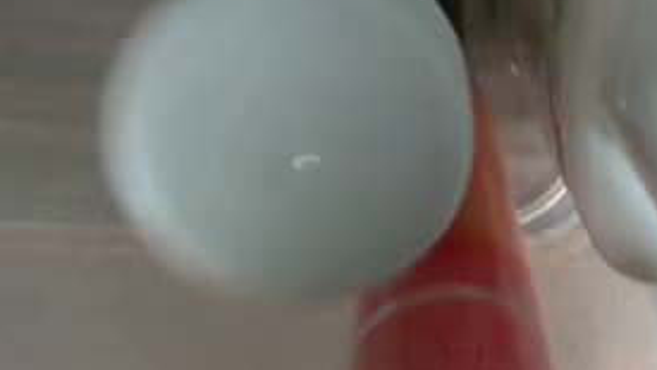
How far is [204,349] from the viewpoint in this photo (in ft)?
0.725

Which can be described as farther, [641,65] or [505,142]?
[505,142]

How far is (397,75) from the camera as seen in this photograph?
63mm

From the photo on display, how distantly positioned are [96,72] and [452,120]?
0.142m

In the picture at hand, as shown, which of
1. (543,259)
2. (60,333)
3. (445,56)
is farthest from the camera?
(60,333)

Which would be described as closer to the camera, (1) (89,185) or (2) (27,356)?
(1) (89,185)

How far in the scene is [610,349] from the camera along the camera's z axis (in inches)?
8.12

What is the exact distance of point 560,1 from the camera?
0.286 ft

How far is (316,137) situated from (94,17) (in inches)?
5.28

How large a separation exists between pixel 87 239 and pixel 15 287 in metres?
0.026

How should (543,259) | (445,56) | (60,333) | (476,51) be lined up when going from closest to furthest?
(445,56) → (476,51) → (543,259) → (60,333)

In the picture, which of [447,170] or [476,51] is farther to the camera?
[476,51]

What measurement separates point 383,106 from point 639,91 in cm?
2.3

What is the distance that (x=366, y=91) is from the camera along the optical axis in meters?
0.063

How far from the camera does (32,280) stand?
0.712 ft

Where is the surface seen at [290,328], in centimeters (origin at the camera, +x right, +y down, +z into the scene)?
(-0.9, 3.9, 21.5)

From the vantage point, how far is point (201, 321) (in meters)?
0.217

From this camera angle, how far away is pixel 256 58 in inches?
2.48

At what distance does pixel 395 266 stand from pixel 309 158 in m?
0.012

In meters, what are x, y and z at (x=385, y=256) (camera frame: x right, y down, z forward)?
(0.005, 0.006, 0.068)

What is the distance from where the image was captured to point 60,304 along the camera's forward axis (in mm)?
219

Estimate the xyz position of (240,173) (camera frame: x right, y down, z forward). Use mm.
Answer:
(-7, -1, 66)
